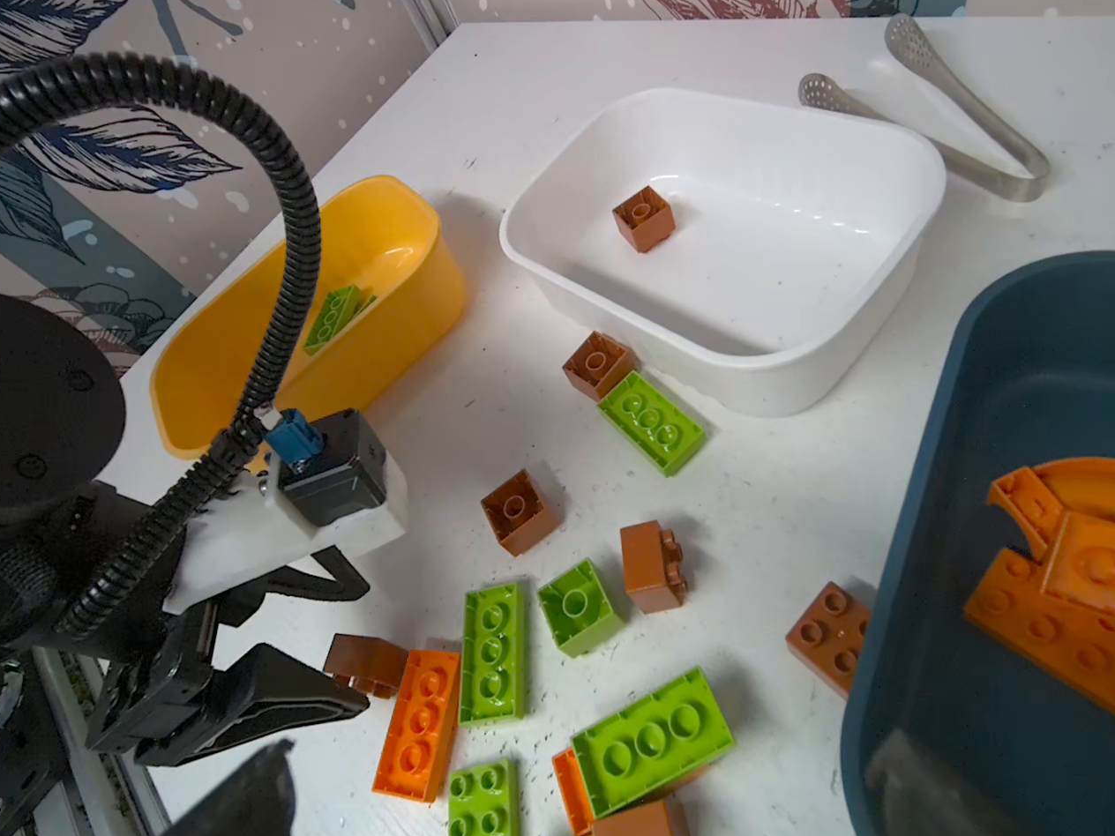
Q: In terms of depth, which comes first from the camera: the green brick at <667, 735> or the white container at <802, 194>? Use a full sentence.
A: Measured from the camera, the closer of the green brick at <667, 735> and the white container at <802, 194> is the green brick.
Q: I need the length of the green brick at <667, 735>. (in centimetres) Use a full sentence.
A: At full length, the green brick at <667, 735> measures close to 6.3 centimetres.
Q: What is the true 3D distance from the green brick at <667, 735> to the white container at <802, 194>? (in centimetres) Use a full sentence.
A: The straight-line distance between the green brick at <667, 735> and the white container at <802, 194> is 31.0 centimetres.
